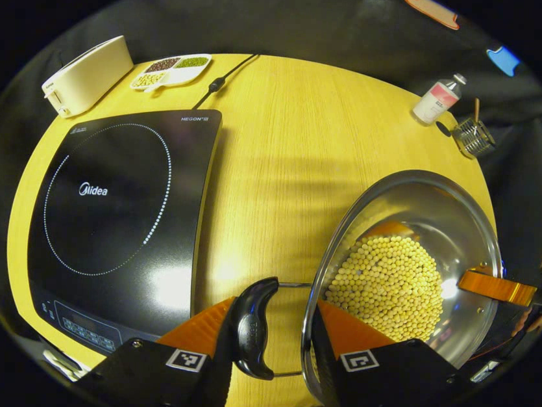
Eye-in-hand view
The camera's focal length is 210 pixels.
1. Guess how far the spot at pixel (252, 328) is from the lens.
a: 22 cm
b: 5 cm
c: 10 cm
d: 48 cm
c: 10 cm
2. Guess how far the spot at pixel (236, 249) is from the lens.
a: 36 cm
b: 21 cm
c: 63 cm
b: 21 cm
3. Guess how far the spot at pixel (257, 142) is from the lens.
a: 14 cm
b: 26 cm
b: 26 cm
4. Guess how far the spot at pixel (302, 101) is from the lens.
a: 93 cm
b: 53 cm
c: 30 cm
c: 30 cm
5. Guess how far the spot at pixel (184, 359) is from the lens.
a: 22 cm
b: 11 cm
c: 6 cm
c: 6 cm
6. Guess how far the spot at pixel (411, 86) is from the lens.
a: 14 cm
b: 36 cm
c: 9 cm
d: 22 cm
b: 36 cm
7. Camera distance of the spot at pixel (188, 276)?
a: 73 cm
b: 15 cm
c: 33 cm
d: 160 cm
b: 15 cm
